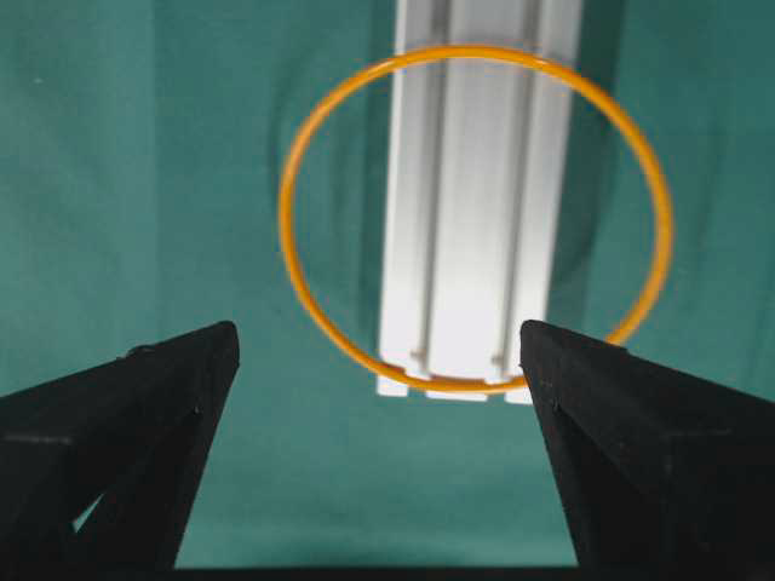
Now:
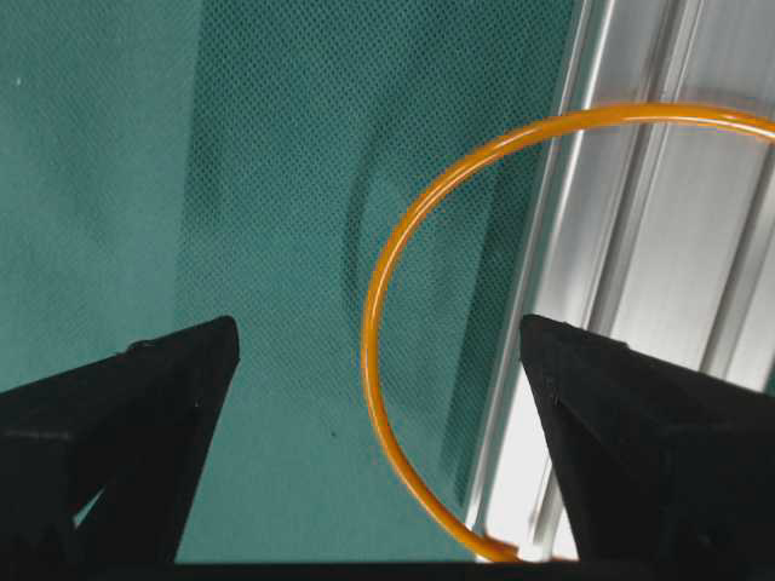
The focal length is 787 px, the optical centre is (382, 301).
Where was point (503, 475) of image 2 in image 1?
[390, 319]
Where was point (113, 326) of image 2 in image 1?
[116, 245]
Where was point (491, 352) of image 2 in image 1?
[381, 240]
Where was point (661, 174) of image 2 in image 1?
[458, 98]
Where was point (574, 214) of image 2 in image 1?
[406, 130]
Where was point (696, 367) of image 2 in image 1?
[506, 228]
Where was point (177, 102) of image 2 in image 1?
[144, 83]
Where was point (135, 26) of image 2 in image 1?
[111, 34]
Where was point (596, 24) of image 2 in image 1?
[402, 4]
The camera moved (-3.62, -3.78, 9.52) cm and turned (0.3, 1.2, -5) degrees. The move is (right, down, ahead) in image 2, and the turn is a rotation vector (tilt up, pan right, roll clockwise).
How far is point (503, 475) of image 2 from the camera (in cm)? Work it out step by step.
Match in image 1: (390, 319)
Lens distortion: small
Corrected for the turn = (390, 319) rotated by (-0.3, -1.2, 5) degrees = (372, 323)
Shift in y = 323 - 475 = -152 px
Pixels from centre = 323 - 301 = 22 px
Depth = (focal length * move down - pixels from centre * move ahead) / shift = (787 * (-3.78) - 22 * 9.52) / (-152) = (-2974.86 - 209.44) / (-152) = -3184.3 / (-152) = 20.9 cm
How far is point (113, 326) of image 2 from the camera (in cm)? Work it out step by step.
Match in image 1: (116, 245)
Lens distortion: small
Corrected for the turn = (116, 245) rotated by (-0.3, -1.2, 5) degrees = (103, 225)
Shift in y = 225 - 326 = -101 px
Pixels from centre = 225 - 301 = -76 px
Depth = (focal length * move down - pixels from centre * move ahead) / shift = (787 * (-3.78) - (-76) * 9.52) / (-101) = (-2974.86 - (-723.52)) / (-101) = -2251.34 / (-101) = 22.3 cm
